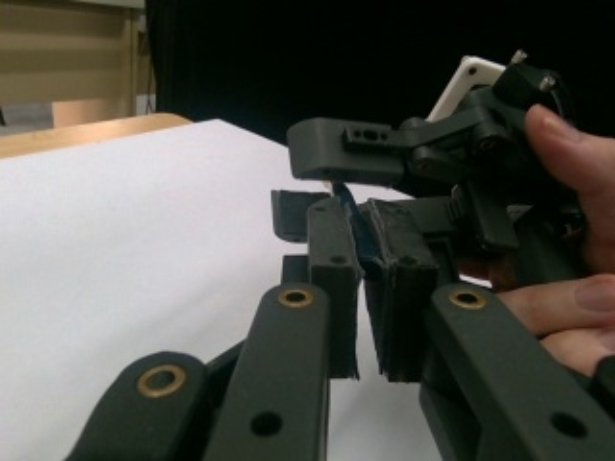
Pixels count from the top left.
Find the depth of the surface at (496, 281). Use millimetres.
roughly 192 millimetres

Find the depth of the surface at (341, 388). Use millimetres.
roughly 242 millimetres

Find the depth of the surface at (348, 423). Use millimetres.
roughly 223 millimetres

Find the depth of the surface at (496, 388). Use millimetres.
roughly 54 millimetres

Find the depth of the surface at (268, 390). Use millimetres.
roughly 55 millimetres

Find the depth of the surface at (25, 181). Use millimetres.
roughly 363 millimetres

